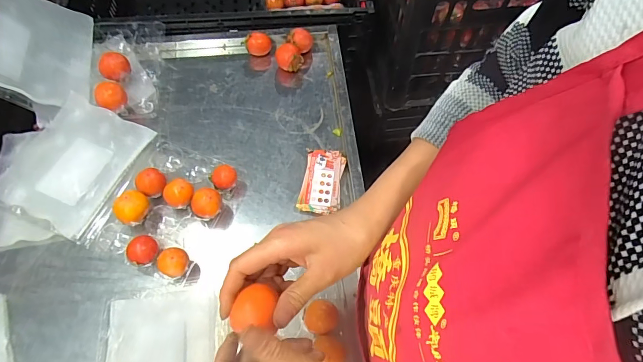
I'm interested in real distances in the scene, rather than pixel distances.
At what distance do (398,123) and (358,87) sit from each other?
0.13 metres

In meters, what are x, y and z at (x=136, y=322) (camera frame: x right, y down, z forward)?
(-0.246, 0.189, 0.509)

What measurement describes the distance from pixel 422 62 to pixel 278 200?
1.273 feet

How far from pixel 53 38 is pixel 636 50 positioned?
2.521ft

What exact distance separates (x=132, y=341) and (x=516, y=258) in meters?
0.50

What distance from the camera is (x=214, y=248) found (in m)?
0.59

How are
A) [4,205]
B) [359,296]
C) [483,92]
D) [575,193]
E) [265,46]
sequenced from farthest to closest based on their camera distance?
[265,46], [4,205], [359,296], [483,92], [575,193]

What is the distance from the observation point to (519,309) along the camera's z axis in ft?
0.54

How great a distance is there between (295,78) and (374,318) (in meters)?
0.51

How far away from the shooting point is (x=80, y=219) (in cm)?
54.7

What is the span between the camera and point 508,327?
0.17 m

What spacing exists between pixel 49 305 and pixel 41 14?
0.46 metres

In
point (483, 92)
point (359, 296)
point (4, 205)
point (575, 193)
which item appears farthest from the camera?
point (4, 205)

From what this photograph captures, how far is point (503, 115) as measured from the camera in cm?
22.7

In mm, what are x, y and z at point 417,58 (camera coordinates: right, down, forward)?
(180, -230, 716)

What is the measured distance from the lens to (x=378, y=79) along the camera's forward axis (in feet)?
2.91

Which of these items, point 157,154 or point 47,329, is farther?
point 157,154

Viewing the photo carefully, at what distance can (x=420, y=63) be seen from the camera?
732mm

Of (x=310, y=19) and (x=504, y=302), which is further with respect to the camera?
(x=310, y=19)

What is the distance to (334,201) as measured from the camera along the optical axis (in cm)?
57.8

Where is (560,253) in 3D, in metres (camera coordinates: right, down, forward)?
(0.099, 0.030, 0.158)

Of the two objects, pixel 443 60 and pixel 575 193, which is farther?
pixel 443 60

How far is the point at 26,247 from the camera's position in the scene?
559 millimetres
